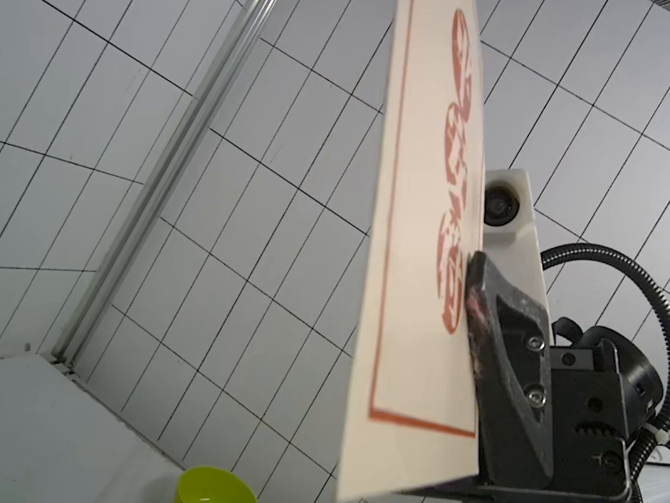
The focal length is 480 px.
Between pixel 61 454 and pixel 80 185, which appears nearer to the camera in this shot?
pixel 61 454

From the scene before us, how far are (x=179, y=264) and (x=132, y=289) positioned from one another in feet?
0.307

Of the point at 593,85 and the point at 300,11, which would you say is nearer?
the point at 593,85

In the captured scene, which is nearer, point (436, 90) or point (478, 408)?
point (436, 90)

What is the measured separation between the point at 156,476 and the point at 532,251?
2.220 ft

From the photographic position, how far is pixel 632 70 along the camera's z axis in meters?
0.670

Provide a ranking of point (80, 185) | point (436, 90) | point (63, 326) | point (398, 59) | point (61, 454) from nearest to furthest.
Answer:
point (398, 59)
point (436, 90)
point (61, 454)
point (80, 185)
point (63, 326)

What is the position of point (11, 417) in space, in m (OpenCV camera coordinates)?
(-0.410, 0.202, 0.692)

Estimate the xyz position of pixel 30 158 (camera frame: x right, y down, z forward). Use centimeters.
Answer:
(-38.2, -11.1, 68.7)

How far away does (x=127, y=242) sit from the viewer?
0.880 m

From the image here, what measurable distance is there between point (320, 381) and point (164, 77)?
0.508m

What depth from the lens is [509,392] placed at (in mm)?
135

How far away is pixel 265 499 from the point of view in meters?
0.797

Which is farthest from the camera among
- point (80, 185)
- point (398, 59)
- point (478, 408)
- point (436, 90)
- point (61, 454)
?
point (80, 185)

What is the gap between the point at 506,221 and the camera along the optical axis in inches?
8.93

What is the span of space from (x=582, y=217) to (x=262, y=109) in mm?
546

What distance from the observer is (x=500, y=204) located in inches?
9.05

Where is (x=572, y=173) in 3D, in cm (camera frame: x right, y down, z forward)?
(36.7, -11.2, 69.0)

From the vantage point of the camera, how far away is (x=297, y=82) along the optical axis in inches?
32.47

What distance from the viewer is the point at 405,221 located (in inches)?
3.54

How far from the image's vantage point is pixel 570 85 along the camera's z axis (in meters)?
0.695

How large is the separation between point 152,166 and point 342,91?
339mm

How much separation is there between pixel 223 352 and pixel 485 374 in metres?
0.747
